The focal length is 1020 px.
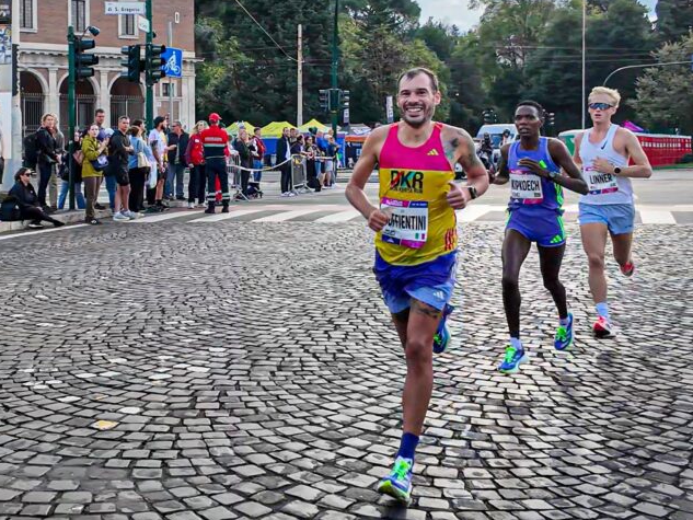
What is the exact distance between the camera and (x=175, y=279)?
1052 centimetres

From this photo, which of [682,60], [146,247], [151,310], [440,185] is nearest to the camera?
[440,185]

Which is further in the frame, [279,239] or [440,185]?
[279,239]

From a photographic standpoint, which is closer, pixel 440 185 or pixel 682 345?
pixel 440 185

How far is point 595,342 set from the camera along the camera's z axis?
23.9 feet

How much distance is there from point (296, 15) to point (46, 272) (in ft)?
199

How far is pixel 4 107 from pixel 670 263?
12592 mm

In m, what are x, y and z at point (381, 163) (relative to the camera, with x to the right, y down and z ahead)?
(0.16, -0.44, 4.65)

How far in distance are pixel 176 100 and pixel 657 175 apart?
25.1m

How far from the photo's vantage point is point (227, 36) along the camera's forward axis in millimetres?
77682

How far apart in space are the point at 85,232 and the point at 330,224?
13.4 feet

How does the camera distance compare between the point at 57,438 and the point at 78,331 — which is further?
the point at 78,331

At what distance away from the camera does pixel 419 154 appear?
4.52 metres

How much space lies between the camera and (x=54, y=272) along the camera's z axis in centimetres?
1117

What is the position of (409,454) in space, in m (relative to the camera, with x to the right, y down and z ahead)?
(0.26, 0.80, 4.16)

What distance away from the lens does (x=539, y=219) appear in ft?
22.6

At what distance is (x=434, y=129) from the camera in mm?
4595

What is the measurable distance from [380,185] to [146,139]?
54.8 feet

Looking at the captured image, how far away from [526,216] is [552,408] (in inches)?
72.5

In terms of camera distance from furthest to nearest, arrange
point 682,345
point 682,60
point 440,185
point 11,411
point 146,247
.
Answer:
1. point 682,60
2. point 146,247
3. point 682,345
4. point 11,411
5. point 440,185

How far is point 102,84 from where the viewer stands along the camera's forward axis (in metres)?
52.5

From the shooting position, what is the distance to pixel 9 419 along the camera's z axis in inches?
203

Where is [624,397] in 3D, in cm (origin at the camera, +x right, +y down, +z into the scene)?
(156, 77, 570)
